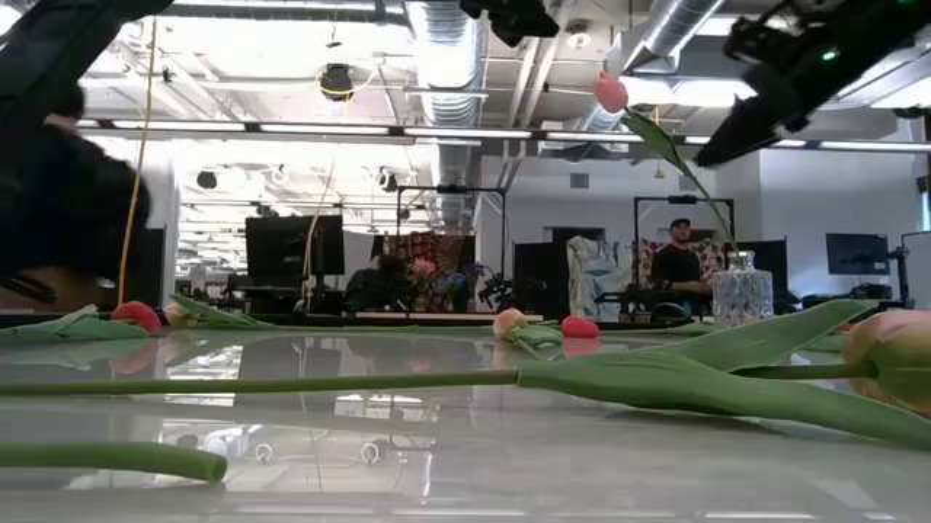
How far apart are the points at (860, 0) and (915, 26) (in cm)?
4.6
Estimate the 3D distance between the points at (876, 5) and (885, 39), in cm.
2.9
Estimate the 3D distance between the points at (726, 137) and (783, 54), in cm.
8.1
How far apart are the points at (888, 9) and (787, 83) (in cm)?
10.6
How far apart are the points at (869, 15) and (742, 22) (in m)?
0.09
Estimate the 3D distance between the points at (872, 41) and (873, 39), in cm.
0.1
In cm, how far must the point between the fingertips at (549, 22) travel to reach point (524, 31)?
4.0
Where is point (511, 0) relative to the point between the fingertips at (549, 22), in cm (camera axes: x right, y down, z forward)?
-3.7, -1.3, -1.4
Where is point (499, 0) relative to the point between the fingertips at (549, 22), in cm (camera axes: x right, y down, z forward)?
-4.8, -1.4, -1.2
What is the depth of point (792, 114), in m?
0.38
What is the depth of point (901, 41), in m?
0.40
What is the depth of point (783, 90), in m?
0.38
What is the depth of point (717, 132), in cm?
45.9
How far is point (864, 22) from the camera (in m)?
0.39
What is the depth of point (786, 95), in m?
0.38
